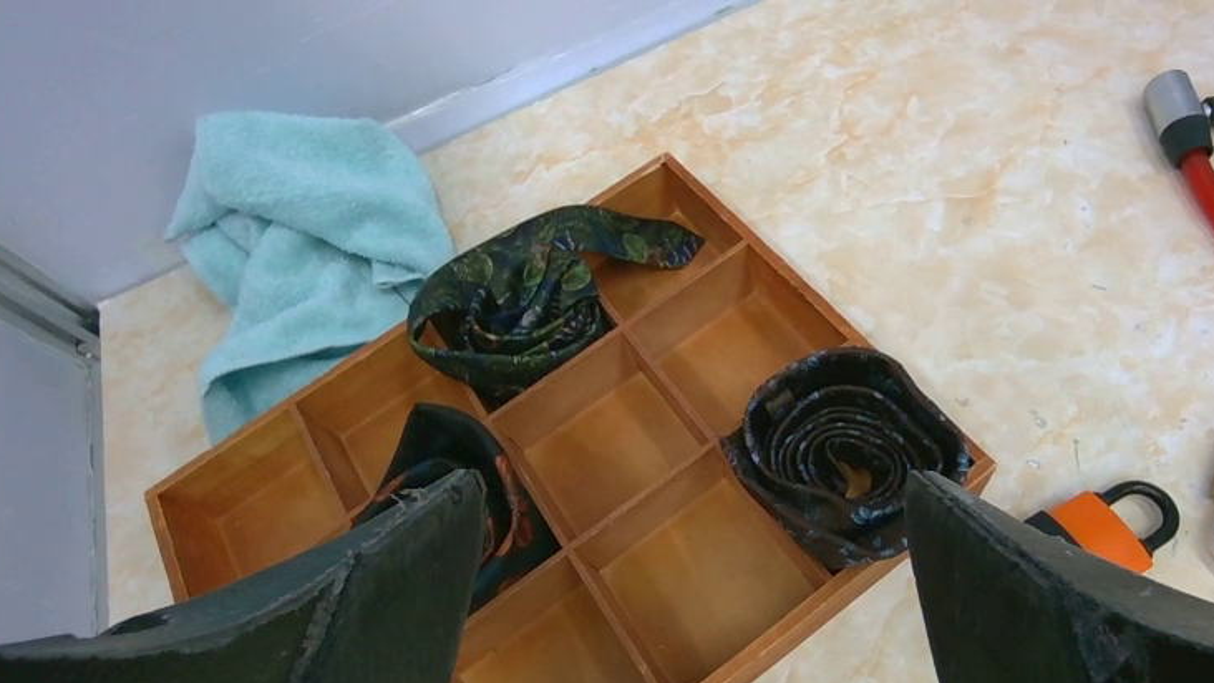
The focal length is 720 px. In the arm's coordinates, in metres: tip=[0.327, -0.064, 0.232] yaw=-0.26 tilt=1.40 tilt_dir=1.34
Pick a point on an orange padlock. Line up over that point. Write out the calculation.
Orange padlock: at (1083, 523)
Going straight down, the gripper lands at: (777, 655)
Error right in the picture ≈ 0.140 m
Error up in the picture ≈ 0.055 m
Picture right, in the arm's axes = (cos(yaw), sin(yaw)) = (cos(-0.26), sin(-0.26)) = (0.966, -0.257)
Picture up, in the arm's axes = (-sin(yaw), cos(yaw)) = (0.257, 0.966)
Move = error right * picture right + error up * picture up = 0.140 * (0.966, -0.257) + 0.055 * (0.257, 0.966) = (0.149, 0.017) m
New position = tip + move = (0.327, -0.064) + (0.149, 0.017) = (0.476, -0.047) m
Distance to move = sqrt(0.149^2 + 0.017^2) = 0.150 m
Lined up before the move (within 0.02 m)? 0.150 >= 0.02, so no
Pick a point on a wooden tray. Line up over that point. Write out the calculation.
Wooden tray: at (679, 595)
Going straight down, the gripper lands at: (777, 655)
Error right in the picture ≈ -0.049 m
Error up in the picture ≈ 0.035 m
Picture right, in the arm's axes = (cos(yaw), sin(yaw)) = (cos(-0.26), sin(-0.26)) = (0.966, -0.257)
Picture up, in the arm's axes = (-sin(yaw), cos(yaw)) = (0.257, 0.966)
Move = error right * picture right + error up * picture up = -0.049 * (0.966, -0.257) + 0.035 * (0.257, 0.966) = (-0.038, 0.046) m
New position = tip + move = (0.327, -0.064) + (-0.038, 0.046) = (0.289, -0.018) m
Distance to move = sqrt((-0.038)^2 + 0.046^2) = 0.060 m
Lined up before the move (within 0.02 m)? 0.060 >= 0.02, so no
